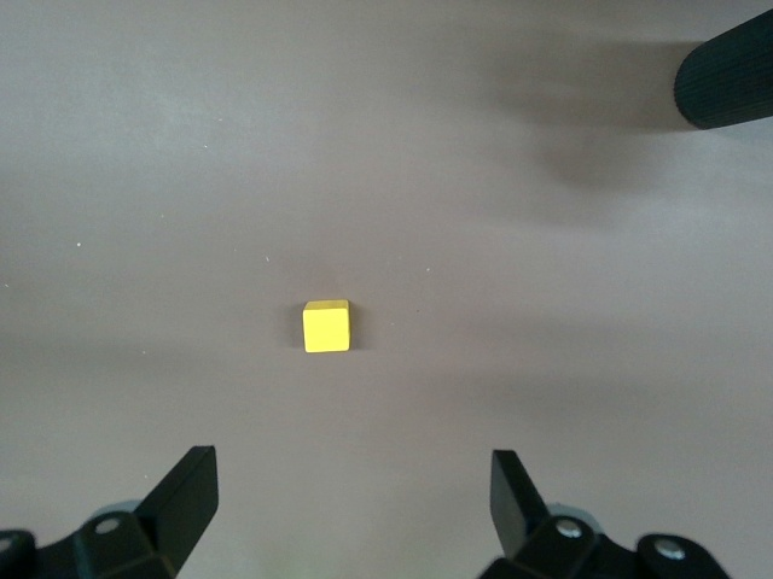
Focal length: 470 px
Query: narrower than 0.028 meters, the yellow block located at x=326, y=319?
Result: no
